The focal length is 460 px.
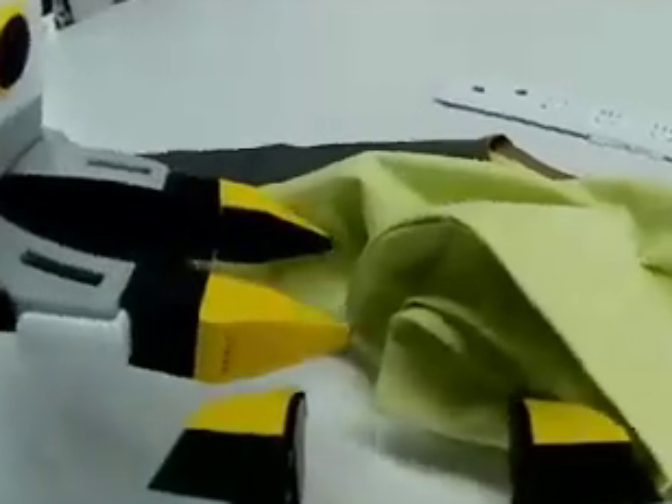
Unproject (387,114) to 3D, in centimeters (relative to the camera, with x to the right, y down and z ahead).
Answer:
(3.7, -10.2, 33.0)

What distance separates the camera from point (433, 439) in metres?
0.147

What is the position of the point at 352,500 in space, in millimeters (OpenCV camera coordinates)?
(3, 82, 135)

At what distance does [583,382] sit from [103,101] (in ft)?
1.864

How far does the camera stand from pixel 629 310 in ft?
0.364

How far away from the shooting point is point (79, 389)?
7.42 inches

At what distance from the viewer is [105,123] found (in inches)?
17.02

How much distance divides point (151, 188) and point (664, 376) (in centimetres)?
17.3

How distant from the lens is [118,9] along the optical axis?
1.249 metres

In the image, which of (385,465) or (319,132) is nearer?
(385,465)

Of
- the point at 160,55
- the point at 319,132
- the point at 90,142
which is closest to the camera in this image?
the point at 319,132

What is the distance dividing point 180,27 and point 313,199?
0.740 m

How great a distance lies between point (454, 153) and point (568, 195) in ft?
0.365

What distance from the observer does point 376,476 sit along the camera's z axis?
0.140 meters

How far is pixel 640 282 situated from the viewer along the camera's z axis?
0.120 m

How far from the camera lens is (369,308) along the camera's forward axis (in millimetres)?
149

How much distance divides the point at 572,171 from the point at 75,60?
0.915 meters

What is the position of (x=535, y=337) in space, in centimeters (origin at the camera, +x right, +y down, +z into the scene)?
(5.2, 2.4, 11.3)

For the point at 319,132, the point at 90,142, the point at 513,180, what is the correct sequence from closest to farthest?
the point at 513,180, the point at 319,132, the point at 90,142

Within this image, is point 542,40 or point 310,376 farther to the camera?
point 542,40

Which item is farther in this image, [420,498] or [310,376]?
[310,376]

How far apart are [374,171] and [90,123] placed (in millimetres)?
413

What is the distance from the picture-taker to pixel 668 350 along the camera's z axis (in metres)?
0.105
